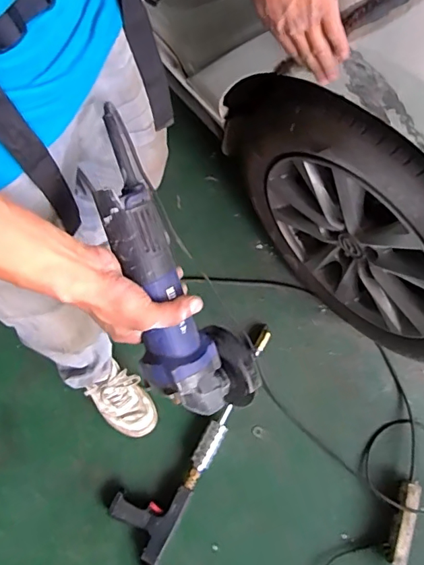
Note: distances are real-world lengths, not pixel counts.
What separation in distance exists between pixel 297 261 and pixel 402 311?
1.038 ft

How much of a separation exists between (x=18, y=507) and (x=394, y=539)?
2.806ft

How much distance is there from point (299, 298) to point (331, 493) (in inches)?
18.32

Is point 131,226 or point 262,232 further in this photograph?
point 262,232

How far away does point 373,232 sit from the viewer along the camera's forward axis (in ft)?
2.763

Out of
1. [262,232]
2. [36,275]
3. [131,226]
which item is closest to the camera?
[36,275]

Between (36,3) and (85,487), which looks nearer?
(36,3)

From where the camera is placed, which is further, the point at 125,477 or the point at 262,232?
the point at 262,232

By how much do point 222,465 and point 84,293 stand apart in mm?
837

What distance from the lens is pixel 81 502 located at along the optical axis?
3.726 feet

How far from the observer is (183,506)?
111.0cm

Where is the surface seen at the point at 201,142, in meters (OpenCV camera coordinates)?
(-0.029, -0.379, 1.282)

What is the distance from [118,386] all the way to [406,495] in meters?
0.704

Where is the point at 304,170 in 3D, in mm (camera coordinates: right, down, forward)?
(165, -199, 846)

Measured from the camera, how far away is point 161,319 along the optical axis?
46.4 cm

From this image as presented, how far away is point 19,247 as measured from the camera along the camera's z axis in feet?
1.292

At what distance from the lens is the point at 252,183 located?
3.421ft

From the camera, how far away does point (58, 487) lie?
114.1cm

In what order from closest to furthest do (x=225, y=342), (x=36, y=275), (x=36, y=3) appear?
(x=36, y=3)
(x=36, y=275)
(x=225, y=342)

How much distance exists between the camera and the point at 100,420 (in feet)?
3.862

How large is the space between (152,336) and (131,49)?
1.077 feet

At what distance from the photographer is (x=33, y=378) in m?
1.182

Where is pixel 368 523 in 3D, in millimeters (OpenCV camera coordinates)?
(361, 555, 1136)
